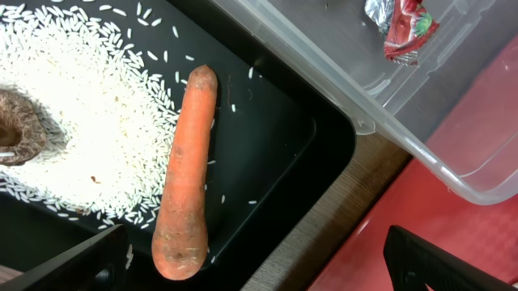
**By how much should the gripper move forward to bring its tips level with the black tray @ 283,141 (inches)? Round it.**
Approx. 4 inches

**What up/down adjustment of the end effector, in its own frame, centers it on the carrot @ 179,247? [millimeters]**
Down by 62 millimeters

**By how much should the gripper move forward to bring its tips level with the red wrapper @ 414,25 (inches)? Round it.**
Approx. 4 inches

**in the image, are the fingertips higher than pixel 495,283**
Yes

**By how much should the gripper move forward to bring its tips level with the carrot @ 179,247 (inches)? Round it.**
Approx. 2 inches

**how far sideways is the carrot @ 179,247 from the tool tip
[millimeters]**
Left by 52 millimeters

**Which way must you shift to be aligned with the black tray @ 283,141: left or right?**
Right

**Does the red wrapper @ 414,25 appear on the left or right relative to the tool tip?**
Right

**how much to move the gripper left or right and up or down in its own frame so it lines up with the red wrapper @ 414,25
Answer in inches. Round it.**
Right by 4 inches and up by 3 inches

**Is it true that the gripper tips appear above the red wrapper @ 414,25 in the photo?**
No

